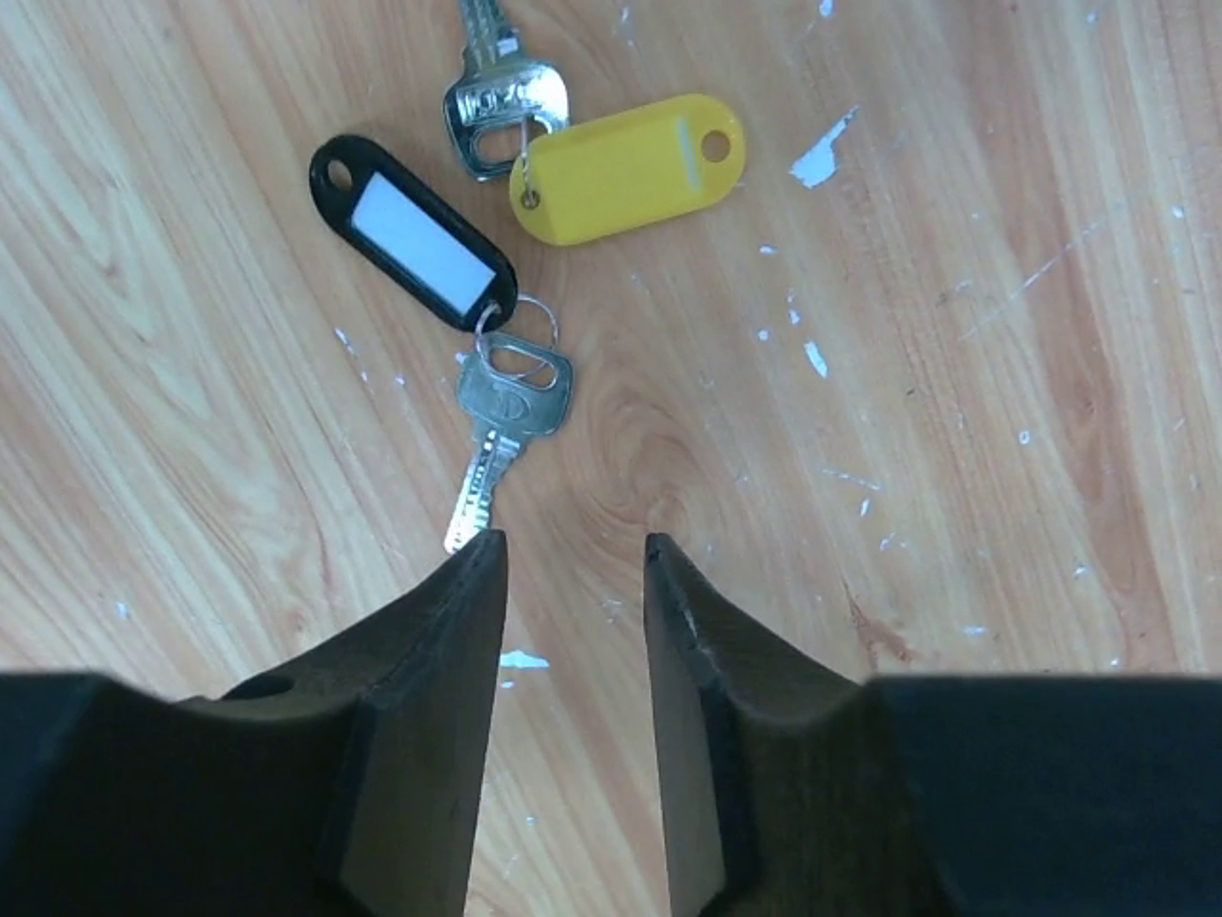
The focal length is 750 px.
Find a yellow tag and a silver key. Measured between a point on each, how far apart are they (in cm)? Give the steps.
Yellow tag: at (652, 163), depth ≈ 15.0 cm
Silver key: at (510, 409), depth ≈ 16.5 cm
Difference in the image plane ≈ 5.8 cm
Depth difference = 16.5 − 15.0 = 1.5 cm
Straight-line distance = √(difference in the image plane² + depth difference²) = √(5.8² + 1.5²) = 6.0 cm
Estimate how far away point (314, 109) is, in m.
0.148
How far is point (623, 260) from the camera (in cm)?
15.9
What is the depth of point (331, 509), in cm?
17.2
